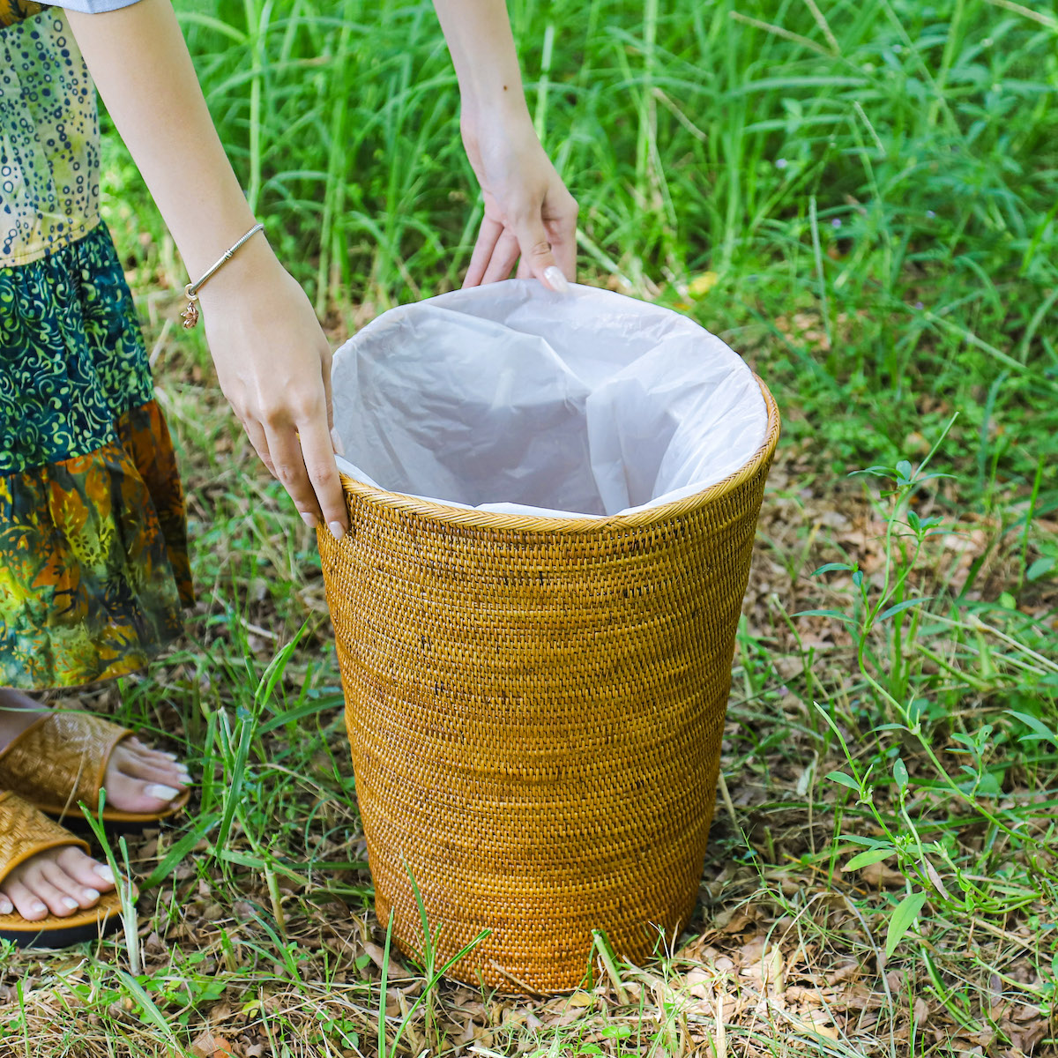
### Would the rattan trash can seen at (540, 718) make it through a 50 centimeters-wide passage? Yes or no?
yes

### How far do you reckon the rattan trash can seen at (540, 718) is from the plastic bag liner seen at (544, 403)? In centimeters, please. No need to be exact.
26

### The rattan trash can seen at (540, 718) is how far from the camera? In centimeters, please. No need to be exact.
93

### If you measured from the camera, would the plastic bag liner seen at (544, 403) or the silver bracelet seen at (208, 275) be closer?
silver bracelet

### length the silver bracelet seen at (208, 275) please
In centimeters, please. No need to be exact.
7

